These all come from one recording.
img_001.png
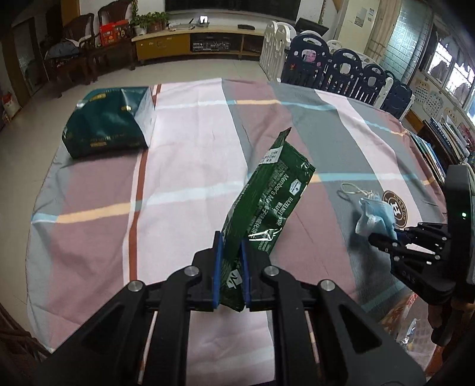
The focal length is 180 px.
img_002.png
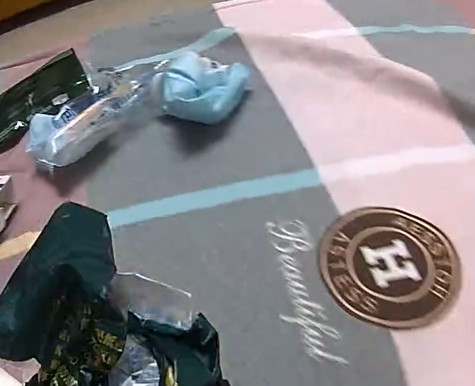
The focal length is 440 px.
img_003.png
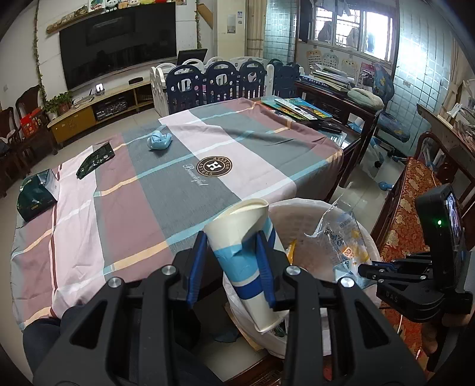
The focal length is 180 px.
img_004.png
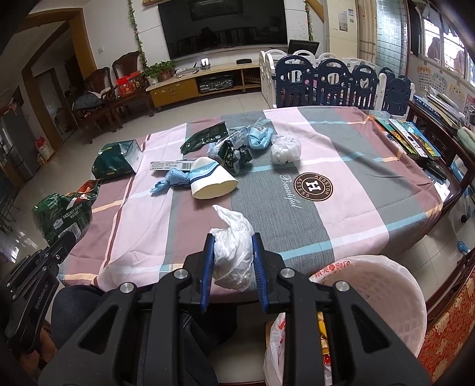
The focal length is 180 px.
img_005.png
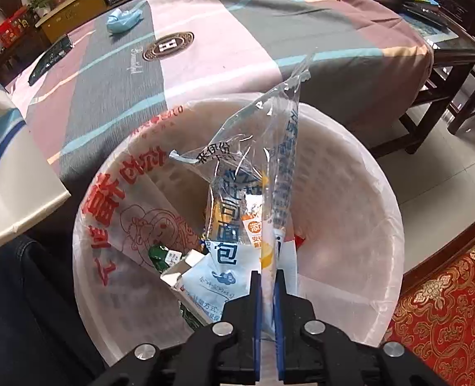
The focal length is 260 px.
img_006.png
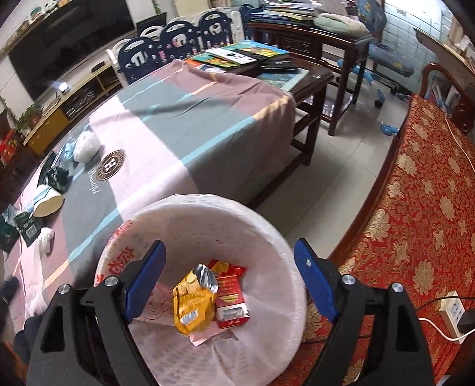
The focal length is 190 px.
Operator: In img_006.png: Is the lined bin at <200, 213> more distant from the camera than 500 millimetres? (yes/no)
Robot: No.
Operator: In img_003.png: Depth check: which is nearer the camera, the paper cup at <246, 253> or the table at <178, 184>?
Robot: The paper cup.
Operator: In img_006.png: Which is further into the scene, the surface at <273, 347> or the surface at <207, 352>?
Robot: The surface at <207, 352>.
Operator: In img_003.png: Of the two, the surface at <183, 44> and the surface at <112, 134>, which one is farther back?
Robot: The surface at <183, 44>.
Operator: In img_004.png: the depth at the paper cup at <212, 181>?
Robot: Around 347 millimetres.
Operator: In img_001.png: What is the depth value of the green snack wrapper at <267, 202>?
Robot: Around 133 millimetres.
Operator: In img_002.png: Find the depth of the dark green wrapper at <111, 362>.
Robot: Around 97 millimetres.
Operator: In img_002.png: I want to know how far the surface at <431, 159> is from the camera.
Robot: Around 287 millimetres.
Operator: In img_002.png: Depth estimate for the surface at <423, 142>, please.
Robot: Around 299 millimetres.
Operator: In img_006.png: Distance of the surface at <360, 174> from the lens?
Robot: Around 771 millimetres.
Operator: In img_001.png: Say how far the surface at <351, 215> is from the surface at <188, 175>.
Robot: Around 243 millimetres.
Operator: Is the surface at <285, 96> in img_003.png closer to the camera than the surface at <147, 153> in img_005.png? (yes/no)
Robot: No.
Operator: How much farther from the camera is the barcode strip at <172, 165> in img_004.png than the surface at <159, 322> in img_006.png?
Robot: 149 millimetres.
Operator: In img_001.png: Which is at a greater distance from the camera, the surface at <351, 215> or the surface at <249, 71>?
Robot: The surface at <249, 71>.
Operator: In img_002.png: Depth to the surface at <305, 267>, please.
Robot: Around 235 millimetres.
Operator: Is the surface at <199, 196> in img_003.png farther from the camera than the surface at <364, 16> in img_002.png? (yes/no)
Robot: No.
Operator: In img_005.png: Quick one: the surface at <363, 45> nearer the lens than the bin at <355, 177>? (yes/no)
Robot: No.
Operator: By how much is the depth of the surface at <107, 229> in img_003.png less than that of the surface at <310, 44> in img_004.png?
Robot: 1495 millimetres.
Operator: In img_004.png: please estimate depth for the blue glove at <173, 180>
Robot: Around 381 millimetres.
